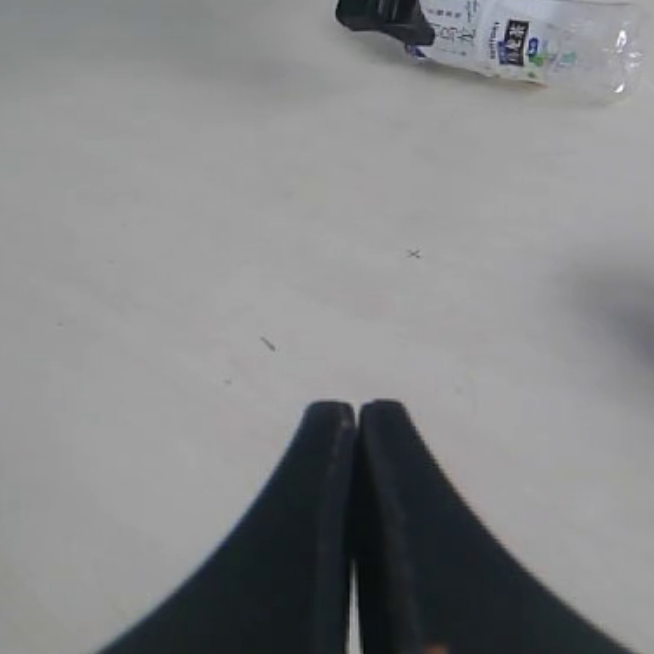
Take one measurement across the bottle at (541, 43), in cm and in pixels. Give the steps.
True size ≈ 14.2 cm
Endpoints: (433, 28), (640, 57)
Apparent size = √((640 − 433)² + (57 − 28)²) = 209 px
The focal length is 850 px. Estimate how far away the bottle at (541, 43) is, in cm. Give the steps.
Depth = focal length × true size ÷ apparent size = 850 × 14.2 ÷ 209 = 57.8 cm
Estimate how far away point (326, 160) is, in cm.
60.8
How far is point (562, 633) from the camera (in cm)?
6.7
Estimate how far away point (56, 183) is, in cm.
64.8
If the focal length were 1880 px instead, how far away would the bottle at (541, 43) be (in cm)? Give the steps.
Depth = focal length × true size ÷ apparent size = 1880 × 14.2 ÷ 209 = 127.7 cm
